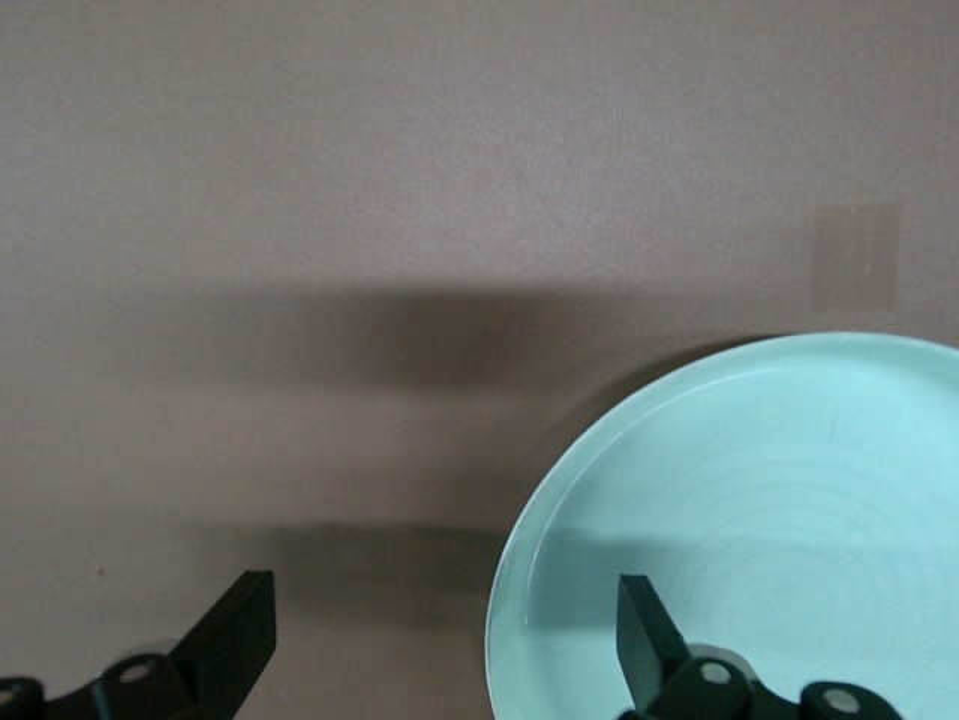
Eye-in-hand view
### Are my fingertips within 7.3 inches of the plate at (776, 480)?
Yes.

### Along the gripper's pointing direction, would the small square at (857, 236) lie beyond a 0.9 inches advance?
No.

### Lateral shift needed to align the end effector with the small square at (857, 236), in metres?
0.117 metres to the right.

